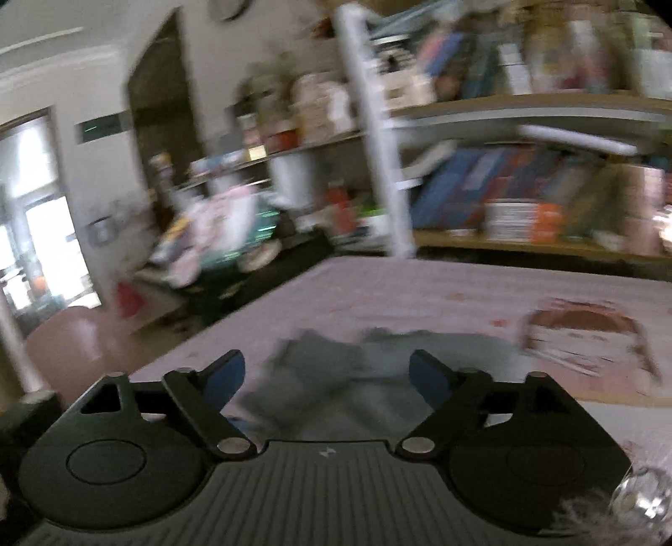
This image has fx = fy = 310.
distance from camera to the surface at x=242, y=301 (millimeters)? A rough figure will do.
=> about 691 millimeters
Range to the pink patterned mat at x=588, y=345 (millimeters)? A rough figure will do.
=> about 293 millimeters
Distance, the surface at x=304, y=12 to the pink patterned mat at x=588, y=345 (millimeters)? A rough figure will do.
=> about 1090 millimeters
closer one? the surface at x=191, y=68 / the surface at x=392, y=37
=> the surface at x=392, y=37
